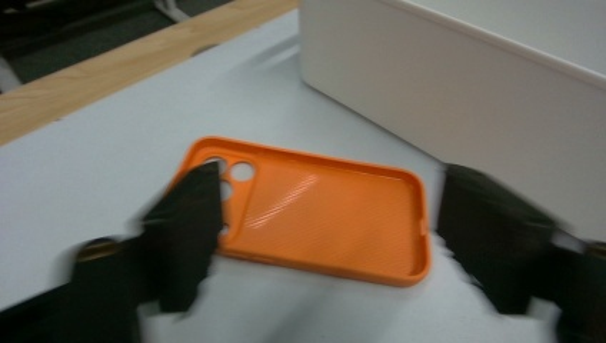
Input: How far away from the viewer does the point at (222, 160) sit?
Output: 0.212 m
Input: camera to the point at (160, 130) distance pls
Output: 0.229 m
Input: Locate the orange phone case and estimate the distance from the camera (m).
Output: (315, 217), 0.189 m
